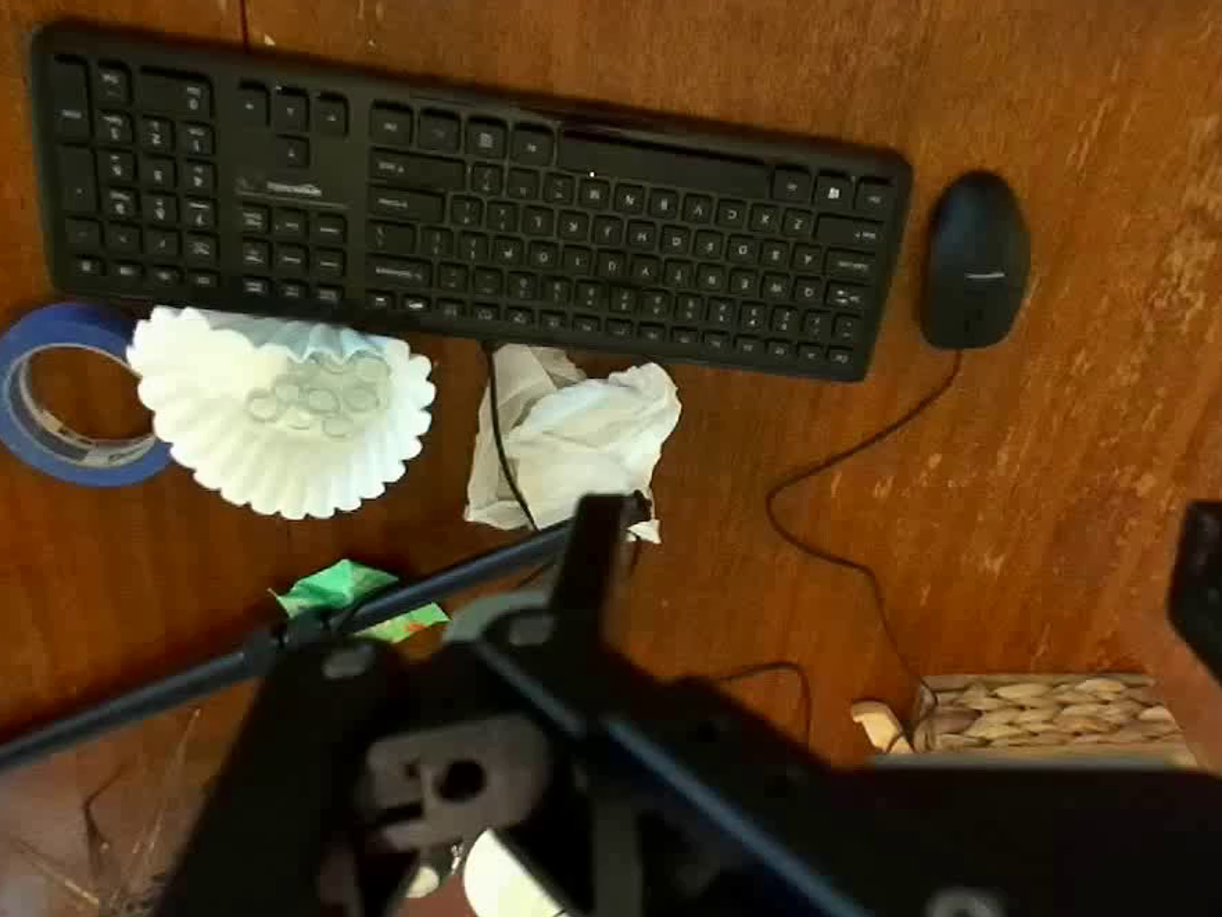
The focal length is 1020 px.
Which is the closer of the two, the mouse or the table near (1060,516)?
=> mouse
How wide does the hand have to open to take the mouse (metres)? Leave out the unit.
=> 0.062
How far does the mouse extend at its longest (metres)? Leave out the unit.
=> 0.106
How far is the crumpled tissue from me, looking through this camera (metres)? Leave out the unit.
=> 0.624
